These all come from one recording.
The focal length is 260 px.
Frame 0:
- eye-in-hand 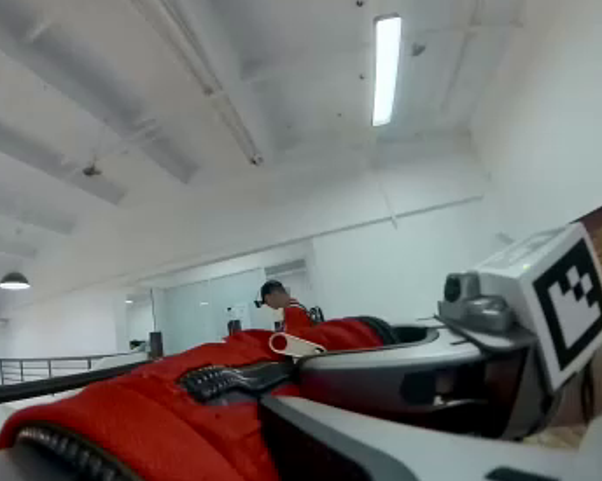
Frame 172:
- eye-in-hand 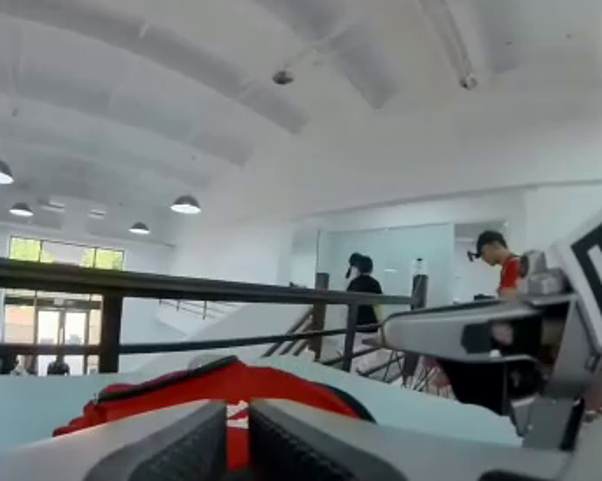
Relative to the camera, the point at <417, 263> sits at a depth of 3.18 m.
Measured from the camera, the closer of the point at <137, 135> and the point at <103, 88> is the point at <103, 88>.
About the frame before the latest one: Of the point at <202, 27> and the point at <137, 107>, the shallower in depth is the point at <202, 27>.
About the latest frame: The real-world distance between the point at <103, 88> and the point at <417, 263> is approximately 4.85 m.
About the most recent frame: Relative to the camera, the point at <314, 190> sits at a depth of 4.06 m.
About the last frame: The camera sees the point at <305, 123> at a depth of 4.27 m.
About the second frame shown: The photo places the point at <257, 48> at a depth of 2.78 m.
